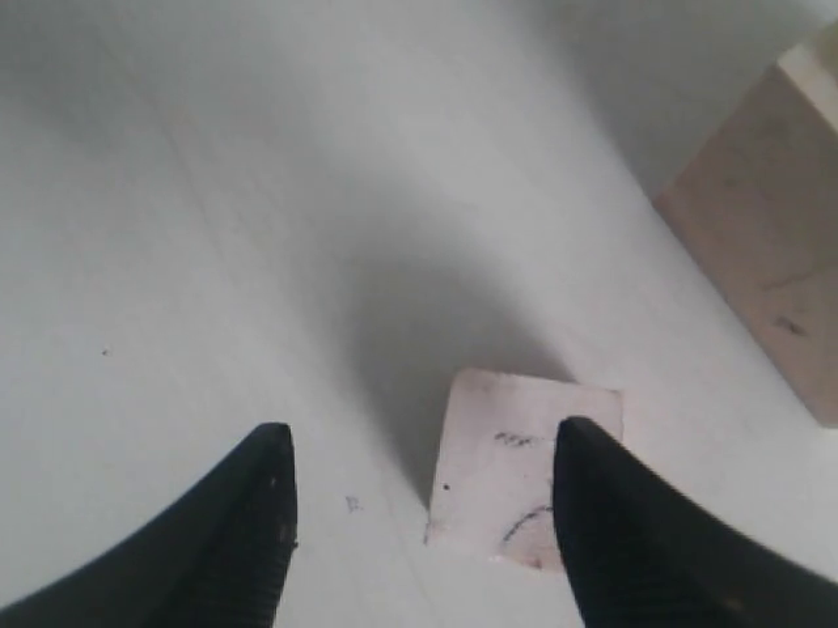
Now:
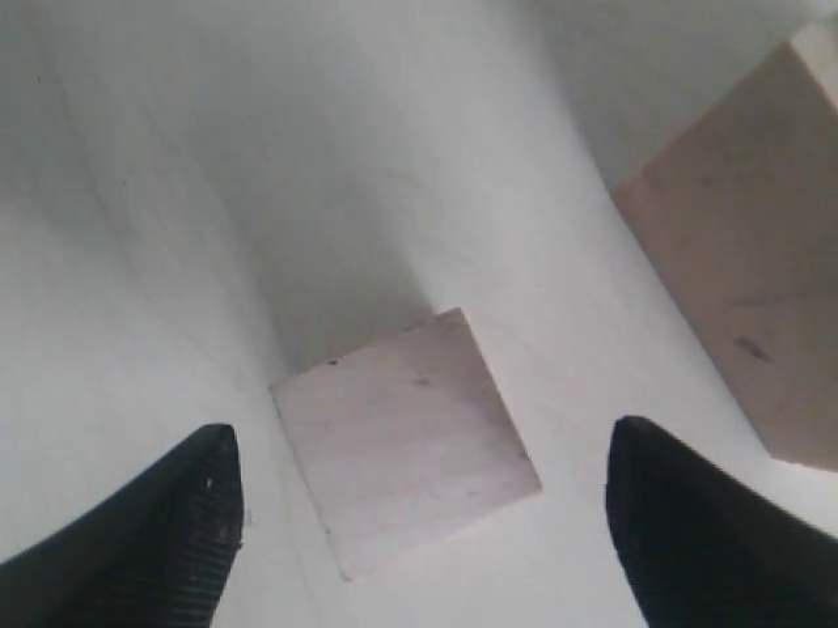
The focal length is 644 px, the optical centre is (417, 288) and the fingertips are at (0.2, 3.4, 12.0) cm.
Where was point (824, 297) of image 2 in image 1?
out of view
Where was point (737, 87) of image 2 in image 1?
[741, 103]
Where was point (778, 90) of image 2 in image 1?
[774, 103]
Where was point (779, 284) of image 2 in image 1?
[803, 264]
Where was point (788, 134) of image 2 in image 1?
[788, 137]
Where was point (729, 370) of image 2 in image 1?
[774, 350]
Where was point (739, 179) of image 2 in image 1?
[755, 179]
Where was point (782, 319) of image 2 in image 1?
[810, 296]
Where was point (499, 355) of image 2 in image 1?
[573, 350]
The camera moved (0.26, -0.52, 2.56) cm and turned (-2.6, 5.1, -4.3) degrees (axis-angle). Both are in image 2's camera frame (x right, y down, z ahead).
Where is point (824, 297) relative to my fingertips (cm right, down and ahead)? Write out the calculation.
Match in image 1: out of view, so can't triangulate
Estimated depth ≈ 11.5 cm
Right of the camera = (x − centre x) × depth / focal length = (824 − 417) × 11.5 / 644 = 7.3 cm
Down from the camera = (y − centre y) × depth / focal length = (297 − 288) × 11.5 / 644 = 0.2 cm
Offset = (right, down, depth) − fingertips = (7.3, 0.2, 11.5) − (0.2, 3.4, 12.0) = (7.1, -3.2, -0.5) cm
Between the fingers? no
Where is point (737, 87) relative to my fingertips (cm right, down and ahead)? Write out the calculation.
Match in image 1: (741, 103)
Lens distortion: small
With the camera's turn undone = (741, 103) rotated by (2.6, -5.1, 4.3) degrees = (689, 101)
Disparity in x = 689 − 737 = -48 px
Pixels from centre = 689 − 417 = 272 px
Depth = (focal length × move right − pixels from centre × move ahead) / disparity = (644 × 0.26 − 272 × 2.56) / (-48) = (167.44 − 696.32) / (-48) = -528.88 / (-48) = 11.0 cm
Right of the camera = (x − centre x) × depth / focal length = (737 − 417) × 11.0 / 644 = 5.5 cm
Down from the camera = (y − centre y) × depth / focal length = (87 − 288) × 11.0 / 644 = -3.4 cm
Offset = (right, down, depth) − fingertips = (5.5, -3.4, 11.0) − (0.2, 3.4, 12.0) = (5.3, -6.8, -1.0) cm
Between the fingers? no
